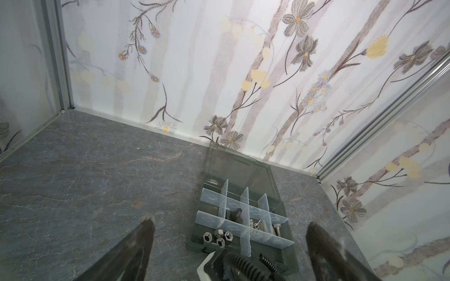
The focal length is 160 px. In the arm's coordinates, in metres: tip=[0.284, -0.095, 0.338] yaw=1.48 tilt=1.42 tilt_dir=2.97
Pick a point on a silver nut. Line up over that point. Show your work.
Silver nut: pixel (228, 235)
Going straight down, the gripper lands: below the image
Error right in the image ≈ 0.158 m
Error up in the image ≈ 0.153 m
Image right, in the arm's axes = (cos(yaw), sin(yaw)) = (cos(1.48), sin(1.48)) = (0.091, 0.996)
Image up, in the arm's axes = (-sin(yaw), cos(yaw)) = (-0.996, 0.091)
Move = error right × image right + error up × image up = 0.158 × (0.091, 0.996) + 0.153 × (-0.996, 0.091) = (-0.138, 0.171) m
New position = tip + move = (0.284, -0.095) + (-0.138, 0.171) = (0.146, 0.076) m
Length of the move = √((-0.138)² + 0.171²) = 0.220 m
Lined up before moving (within 0.02 m)? 0.220 ≥ 0.02, so no
